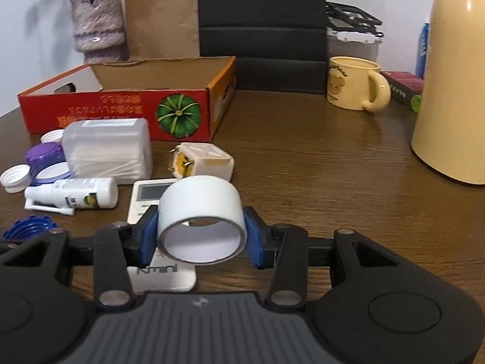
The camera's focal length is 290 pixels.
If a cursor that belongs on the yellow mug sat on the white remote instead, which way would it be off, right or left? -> Left
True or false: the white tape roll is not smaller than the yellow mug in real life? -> False
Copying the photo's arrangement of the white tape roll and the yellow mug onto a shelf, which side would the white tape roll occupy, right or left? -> Left
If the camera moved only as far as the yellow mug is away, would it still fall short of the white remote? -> No
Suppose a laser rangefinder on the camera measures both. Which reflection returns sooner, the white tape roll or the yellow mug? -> The white tape roll
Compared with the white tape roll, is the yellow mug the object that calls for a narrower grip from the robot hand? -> No
